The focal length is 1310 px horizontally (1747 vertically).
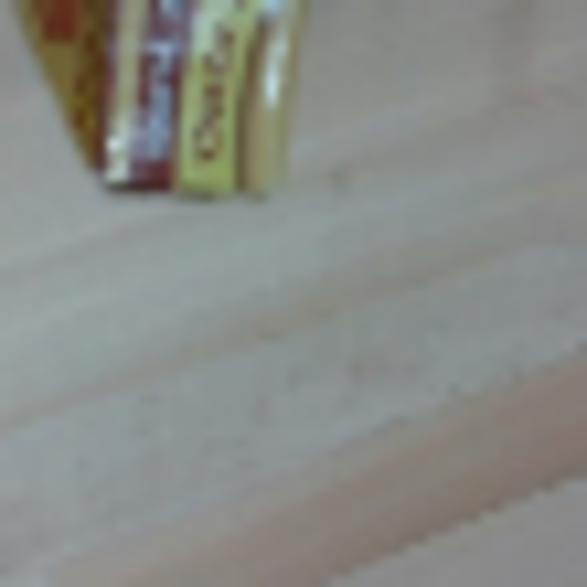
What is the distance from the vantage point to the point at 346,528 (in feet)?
1.415

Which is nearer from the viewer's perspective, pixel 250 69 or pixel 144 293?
pixel 250 69

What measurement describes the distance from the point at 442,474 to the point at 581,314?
0.199 feet

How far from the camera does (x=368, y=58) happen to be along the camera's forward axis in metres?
0.381

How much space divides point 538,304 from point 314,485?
3.38 inches

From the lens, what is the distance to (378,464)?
1.406 ft

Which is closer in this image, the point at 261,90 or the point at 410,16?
the point at 261,90

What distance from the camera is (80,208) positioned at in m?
0.361

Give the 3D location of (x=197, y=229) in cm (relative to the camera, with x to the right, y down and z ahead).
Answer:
(-2.8, -1.4, 37.7)

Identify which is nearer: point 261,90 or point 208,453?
point 261,90

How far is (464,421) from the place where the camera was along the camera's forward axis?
0.436 meters

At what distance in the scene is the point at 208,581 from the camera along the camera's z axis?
16.38 inches

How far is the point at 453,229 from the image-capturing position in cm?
41.1

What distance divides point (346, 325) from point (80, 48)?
0.178 metres

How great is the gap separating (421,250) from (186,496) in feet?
0.302

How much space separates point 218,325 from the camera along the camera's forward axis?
0.389 m

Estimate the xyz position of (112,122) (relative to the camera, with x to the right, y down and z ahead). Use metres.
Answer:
(-0.032, -0.023, 0.230)

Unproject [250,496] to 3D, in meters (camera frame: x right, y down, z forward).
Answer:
(-0.013, 0.048, 0.413)

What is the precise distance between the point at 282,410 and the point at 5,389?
0.087 m

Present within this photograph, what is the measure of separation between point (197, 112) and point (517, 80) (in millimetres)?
191

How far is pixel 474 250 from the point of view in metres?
0.417
